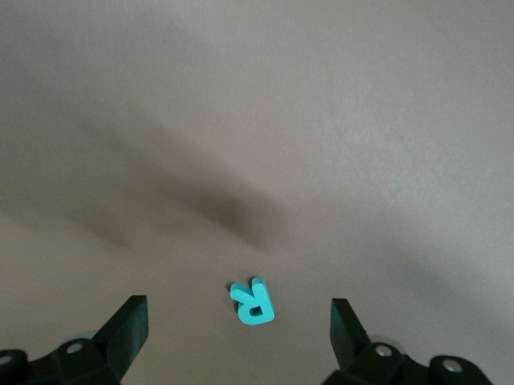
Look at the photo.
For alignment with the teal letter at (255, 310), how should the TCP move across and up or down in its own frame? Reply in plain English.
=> The in-plane displacement from the gripper axis to the teal letter at (255, 310) amounts to 0.7 cm to the right and 2.8 cm down.
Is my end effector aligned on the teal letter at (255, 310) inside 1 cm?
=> no
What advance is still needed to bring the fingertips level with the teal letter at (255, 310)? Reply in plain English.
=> Counting only the direction the gripper points, the teal letter at (255, 310) is ahead of the jaw tips by 6.2 cm.
